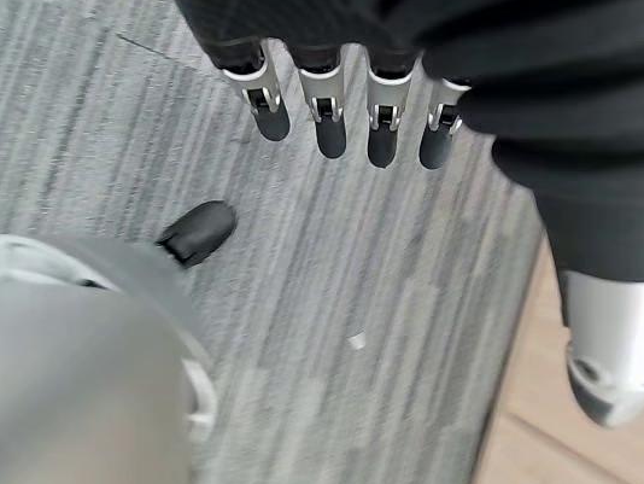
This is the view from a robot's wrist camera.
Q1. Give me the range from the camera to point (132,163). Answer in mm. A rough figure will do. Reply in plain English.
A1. Looks like 599 mm.

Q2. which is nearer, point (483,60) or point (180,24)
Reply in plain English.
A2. The closer one is point (483,60).

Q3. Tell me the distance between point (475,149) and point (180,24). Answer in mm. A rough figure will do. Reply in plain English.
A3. About 516 mm, straight-line.

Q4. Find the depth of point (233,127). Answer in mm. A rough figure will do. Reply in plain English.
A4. It's 635 mm away.

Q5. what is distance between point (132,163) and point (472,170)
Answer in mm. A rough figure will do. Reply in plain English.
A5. Roughly 578 mm in a straight line.

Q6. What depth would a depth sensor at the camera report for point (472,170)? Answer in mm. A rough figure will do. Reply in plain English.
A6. Around 709 mm.

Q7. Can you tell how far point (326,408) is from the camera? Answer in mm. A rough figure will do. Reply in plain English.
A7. Roughly 681 mm from the viewpoint.

